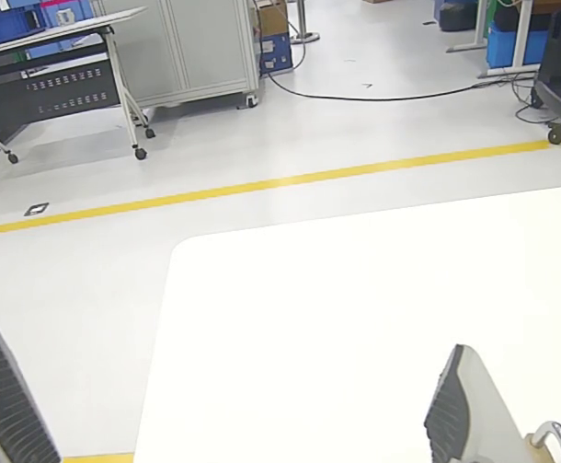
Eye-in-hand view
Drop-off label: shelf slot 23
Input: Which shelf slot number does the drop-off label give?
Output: Slot 23
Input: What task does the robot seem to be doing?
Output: It seems to be handling a small metal object by a white table.
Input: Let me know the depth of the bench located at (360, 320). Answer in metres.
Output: 0.38
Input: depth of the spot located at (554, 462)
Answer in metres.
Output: 0.24
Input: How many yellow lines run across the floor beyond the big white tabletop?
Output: One
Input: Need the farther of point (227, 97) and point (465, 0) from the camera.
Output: point (465, 0)
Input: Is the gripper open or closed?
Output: Open
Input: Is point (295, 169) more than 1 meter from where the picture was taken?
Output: Yes.
